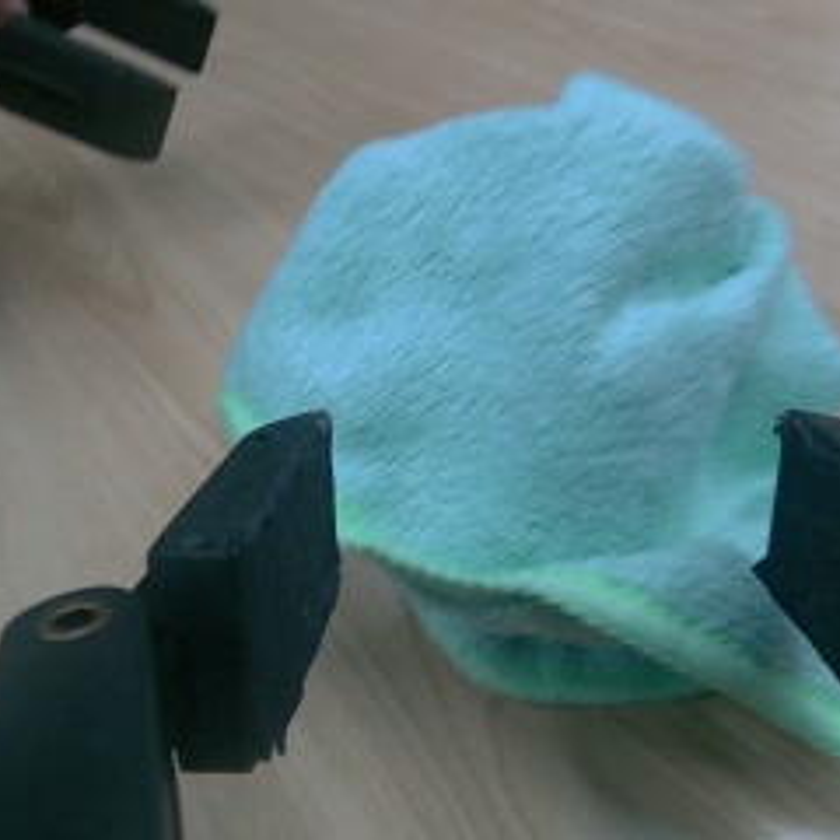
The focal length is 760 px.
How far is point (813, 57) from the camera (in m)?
0.30
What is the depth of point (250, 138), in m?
0.31
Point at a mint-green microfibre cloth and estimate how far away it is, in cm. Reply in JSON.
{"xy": [537, 316], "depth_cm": 11.0}
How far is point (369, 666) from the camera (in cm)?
14.9
